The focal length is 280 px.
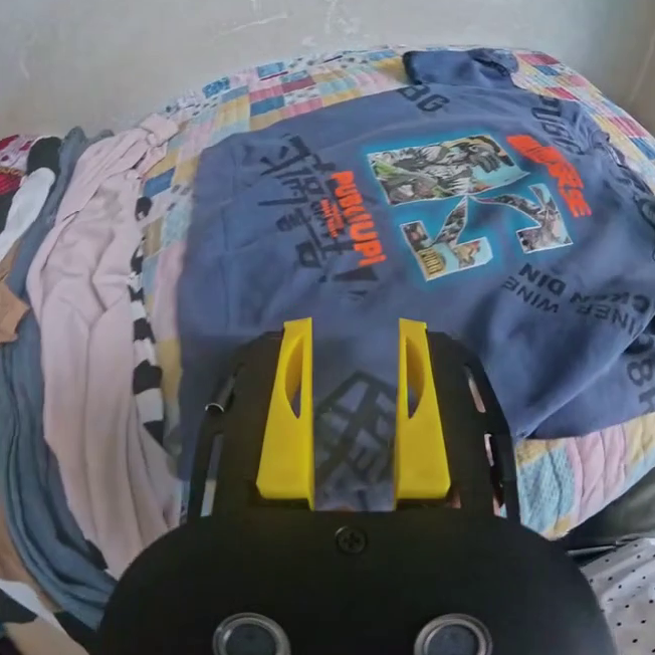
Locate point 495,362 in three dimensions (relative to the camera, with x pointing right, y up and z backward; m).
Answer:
(0.115, -0.025, -0.172)

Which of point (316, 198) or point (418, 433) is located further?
point (316, 198)

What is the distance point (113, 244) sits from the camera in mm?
263

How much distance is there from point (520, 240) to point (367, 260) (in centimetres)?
14.0

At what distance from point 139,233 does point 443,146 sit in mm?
386

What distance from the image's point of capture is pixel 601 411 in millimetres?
126

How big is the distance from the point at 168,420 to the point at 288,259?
6.99 inches

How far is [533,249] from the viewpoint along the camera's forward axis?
0.650 feet

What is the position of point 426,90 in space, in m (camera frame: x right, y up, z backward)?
(0.143, 0.365, -0.324)

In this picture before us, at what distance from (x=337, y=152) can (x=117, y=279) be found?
28.7 cm

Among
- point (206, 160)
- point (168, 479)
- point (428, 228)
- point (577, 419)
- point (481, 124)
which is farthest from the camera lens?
point (206, 160)

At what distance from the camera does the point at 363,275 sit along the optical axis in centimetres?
22.3

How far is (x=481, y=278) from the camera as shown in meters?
0.201

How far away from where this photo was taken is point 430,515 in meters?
0.049

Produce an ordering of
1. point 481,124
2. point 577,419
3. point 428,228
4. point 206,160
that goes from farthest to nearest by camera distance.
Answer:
1. point 206,160
2. point 481,124
3. point 428,228
4. point 577,419

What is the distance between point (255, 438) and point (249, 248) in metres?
0.218

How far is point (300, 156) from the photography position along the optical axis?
0.305 metres

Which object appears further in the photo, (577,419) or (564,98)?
(564,98)

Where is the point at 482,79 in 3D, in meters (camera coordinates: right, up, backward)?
(0.253, 0.426, -0.319)

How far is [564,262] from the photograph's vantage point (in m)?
0.187

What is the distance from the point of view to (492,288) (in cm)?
19.6

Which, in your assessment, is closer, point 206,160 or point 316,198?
point 316,198

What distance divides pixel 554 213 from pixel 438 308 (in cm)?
16.9
